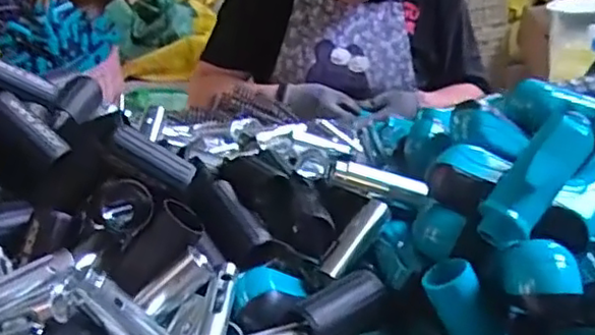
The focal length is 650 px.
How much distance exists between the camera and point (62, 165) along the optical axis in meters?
0.453

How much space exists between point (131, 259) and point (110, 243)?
0.065ft

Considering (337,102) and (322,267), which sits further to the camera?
(337,102)

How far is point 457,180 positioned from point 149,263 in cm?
20.6

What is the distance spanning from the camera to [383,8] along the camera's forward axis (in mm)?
1359

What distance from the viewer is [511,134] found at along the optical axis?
1.519 feet

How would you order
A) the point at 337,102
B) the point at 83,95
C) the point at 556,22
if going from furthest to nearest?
the point at 337,102 > the point at 556,22 > the point at 83,95

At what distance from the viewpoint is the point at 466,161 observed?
16.36 inches

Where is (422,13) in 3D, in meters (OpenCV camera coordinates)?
(0.264, -0.323, 1.396)

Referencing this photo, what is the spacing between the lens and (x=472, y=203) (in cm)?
40.9

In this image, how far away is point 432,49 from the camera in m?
1.410

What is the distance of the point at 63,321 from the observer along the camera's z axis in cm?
35.5

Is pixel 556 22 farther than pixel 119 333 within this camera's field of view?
Yes

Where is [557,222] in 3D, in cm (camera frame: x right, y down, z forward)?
(16.4, 3.5, 41.2)

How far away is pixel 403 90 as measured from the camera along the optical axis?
132.5 cm

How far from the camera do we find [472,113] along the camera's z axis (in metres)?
0.484

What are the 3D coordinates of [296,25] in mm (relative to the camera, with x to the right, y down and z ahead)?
(-3, -288, 1340)

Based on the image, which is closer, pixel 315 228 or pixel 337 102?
pixel 315 228

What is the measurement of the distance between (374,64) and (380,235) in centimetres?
91.0

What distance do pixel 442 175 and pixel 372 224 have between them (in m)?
0.069

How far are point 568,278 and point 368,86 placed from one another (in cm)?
99.5

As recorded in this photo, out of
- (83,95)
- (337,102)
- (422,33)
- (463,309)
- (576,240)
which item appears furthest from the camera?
(422,33)

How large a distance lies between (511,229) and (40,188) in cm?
31.2
